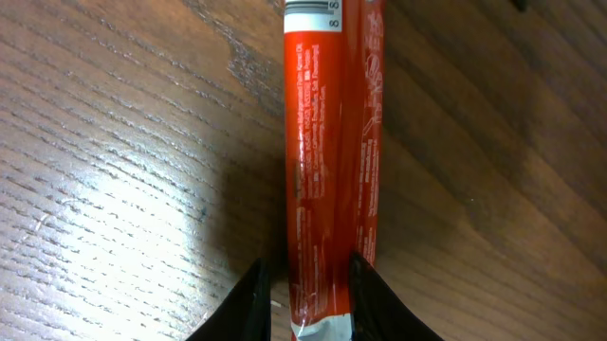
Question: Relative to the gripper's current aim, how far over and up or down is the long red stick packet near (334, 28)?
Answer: Translate 0.3 in to the right and 2.8 in up.

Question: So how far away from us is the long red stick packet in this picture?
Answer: Approximately 3.0 in.

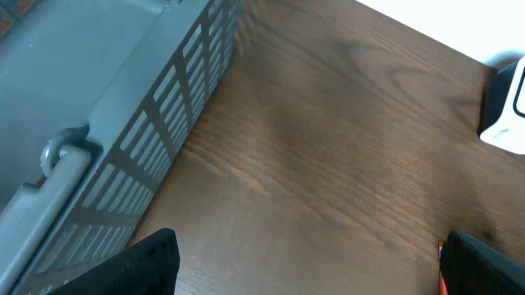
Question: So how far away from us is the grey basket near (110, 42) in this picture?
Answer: Approximately 16.4 in.

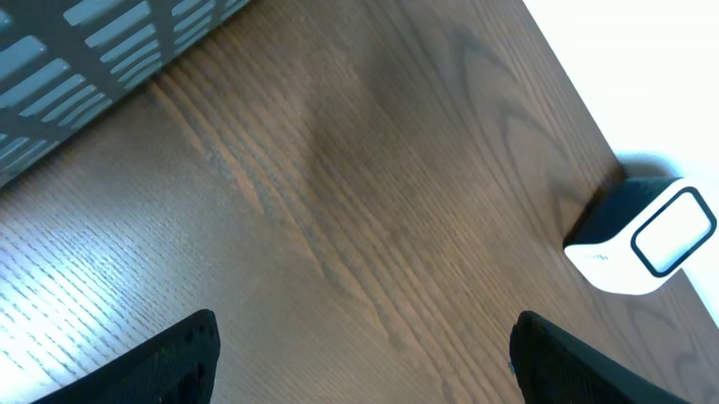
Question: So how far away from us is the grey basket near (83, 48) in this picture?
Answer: Approximately 5.1 in.

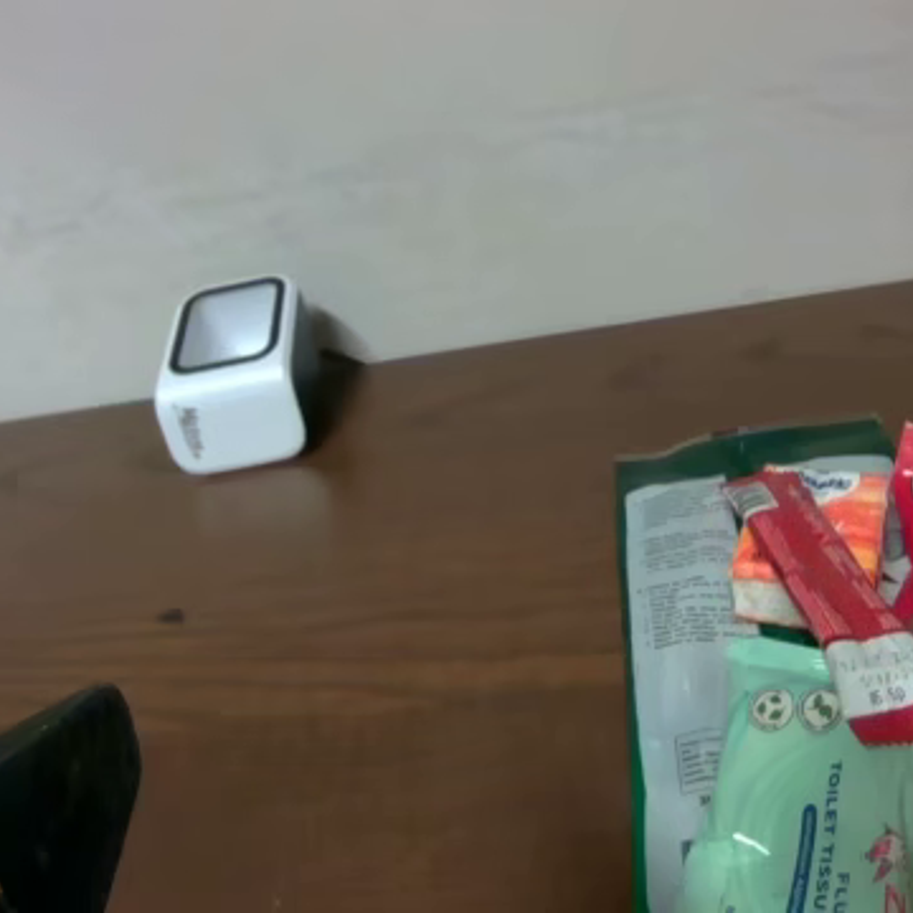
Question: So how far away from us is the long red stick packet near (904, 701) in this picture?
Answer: Approximately 8.4 in.

